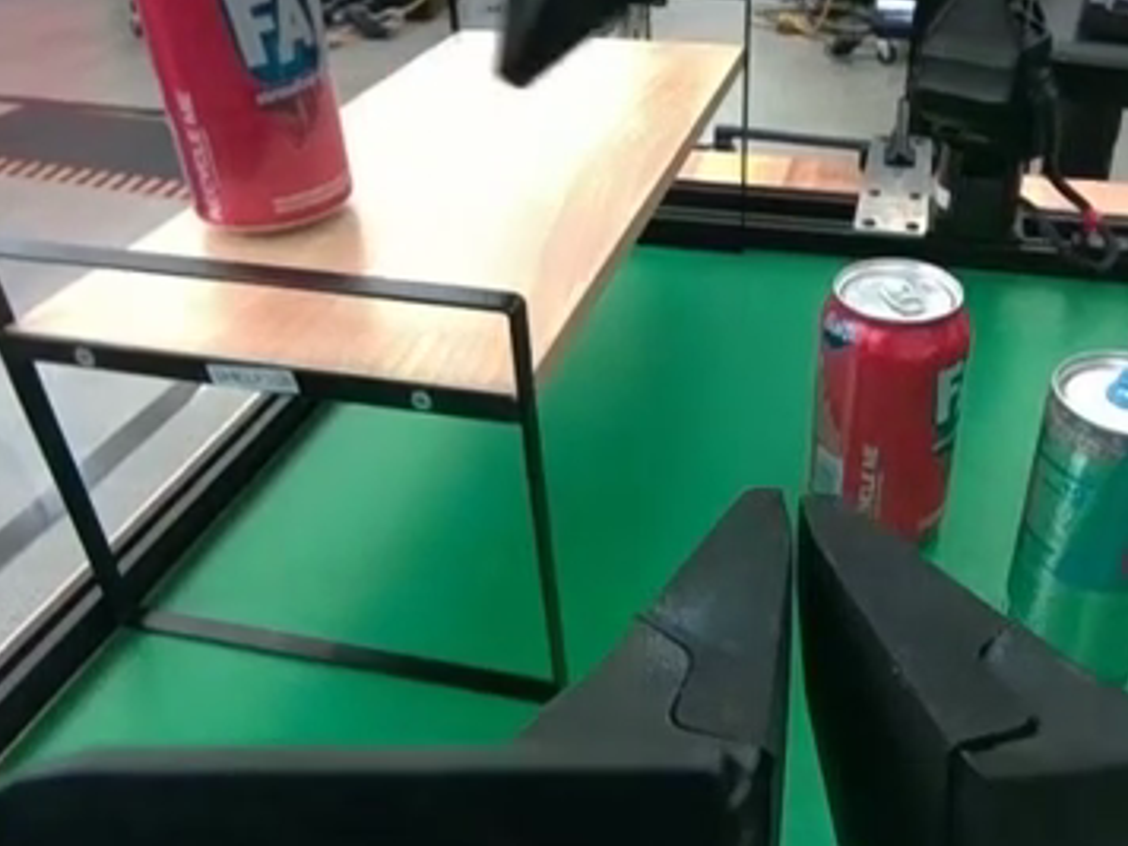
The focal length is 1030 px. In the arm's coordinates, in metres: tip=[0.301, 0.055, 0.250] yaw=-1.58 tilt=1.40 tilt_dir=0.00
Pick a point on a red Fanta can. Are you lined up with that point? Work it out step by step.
Red Fanta can: pixel (239, 61)
Spot straight below the gripper: below the picture
Gap right in the picture ≈ -0.183 m
Gap up in the picture ≈ 0.295 m
Picture right, in the arm's axes = (cos(yaw), sin(yaw)) = (cos(-1.58), sin(-1.58)) = (-0.009, -1.000)
Picture up, in the arm's axes = (-sin(yaw), cos(yaw)) = (1.000, -0.009)
Move = gap right * picture right + gap up * picture up = -0.183 * (-0.009, -1.000) + 0.295 * (1.000, -0.009) = (0.297, 0.180) m
Goal = tip + move = (0.301, 0.055) + (0.297, 0.180) = (0.598, 0.235) m
Length of the move = sqrt(0.297^2 + 0.180^2) = 0.347 m
Lined up (within 0.02 m)? 0.347 >= 0.02, so no
